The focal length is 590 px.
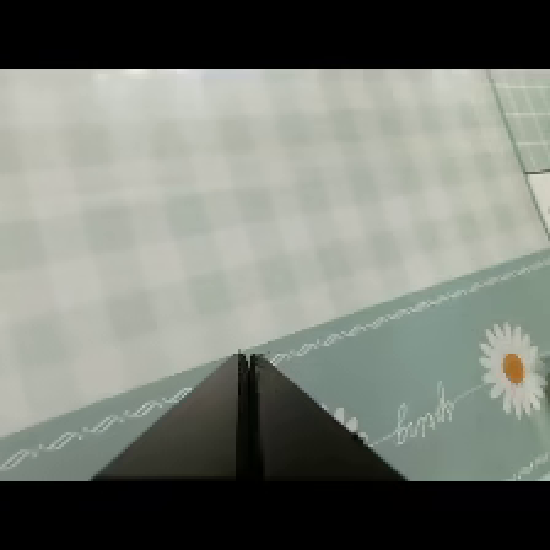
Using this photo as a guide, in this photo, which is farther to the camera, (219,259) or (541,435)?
(541,435)

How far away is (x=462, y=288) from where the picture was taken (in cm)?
72.5

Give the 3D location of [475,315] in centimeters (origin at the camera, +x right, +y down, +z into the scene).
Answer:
(26.9, 3.7, 72.3)

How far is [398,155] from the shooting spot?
726 mm

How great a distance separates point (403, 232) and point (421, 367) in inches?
6.27

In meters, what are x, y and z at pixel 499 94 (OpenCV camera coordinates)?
(0.362, -0.283, 0.875)

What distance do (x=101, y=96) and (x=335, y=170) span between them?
0.265 m

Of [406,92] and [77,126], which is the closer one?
[77,126]

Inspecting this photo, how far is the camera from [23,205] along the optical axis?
482mm

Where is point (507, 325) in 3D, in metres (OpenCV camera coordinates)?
(0.319, 0.051, 0.750)

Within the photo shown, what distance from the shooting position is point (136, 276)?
1.691 feet

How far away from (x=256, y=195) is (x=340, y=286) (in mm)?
131

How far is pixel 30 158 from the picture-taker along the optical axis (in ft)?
1.623

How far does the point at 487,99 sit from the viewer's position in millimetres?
855

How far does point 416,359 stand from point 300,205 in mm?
215

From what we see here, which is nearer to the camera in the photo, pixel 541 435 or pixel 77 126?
pixel 77 126

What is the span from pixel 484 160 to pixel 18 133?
0.608 meters

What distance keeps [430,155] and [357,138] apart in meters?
0.121

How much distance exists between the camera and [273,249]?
596mm

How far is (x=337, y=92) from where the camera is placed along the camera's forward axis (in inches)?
27.63

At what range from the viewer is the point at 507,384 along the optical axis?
72.1cm
